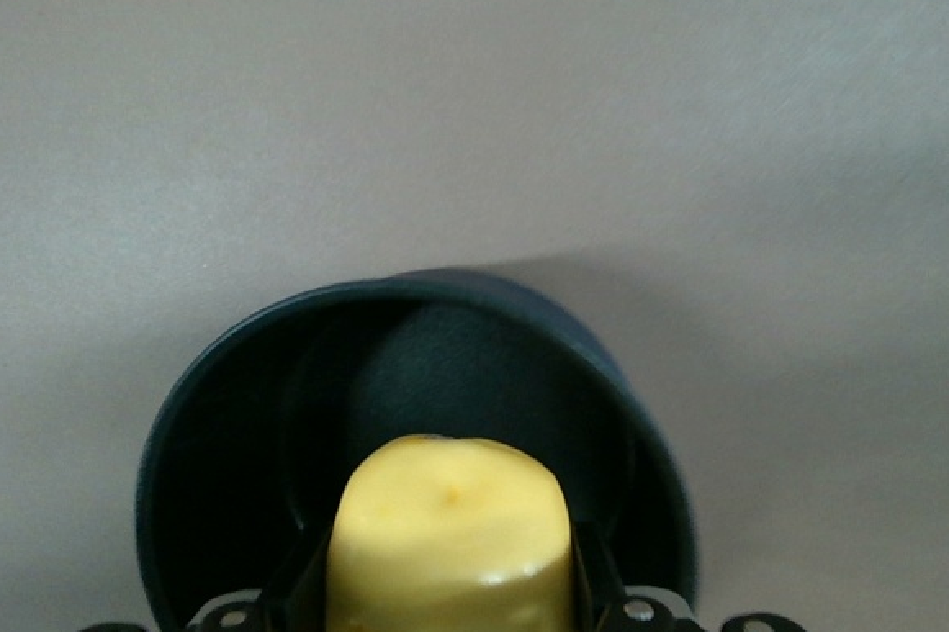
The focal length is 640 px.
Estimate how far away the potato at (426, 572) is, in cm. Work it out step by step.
True size ≈ 5.2 cm
Edge pixels: (326, 572), (571, 572)
Size in the image = 571 - 326 = 245 px
Depth = focal length * true size / size in the image = 640 * 5.2 / 245 = 13.6 cm
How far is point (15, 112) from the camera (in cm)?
26.1
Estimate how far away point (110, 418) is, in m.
0.280
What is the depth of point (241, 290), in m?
0.263
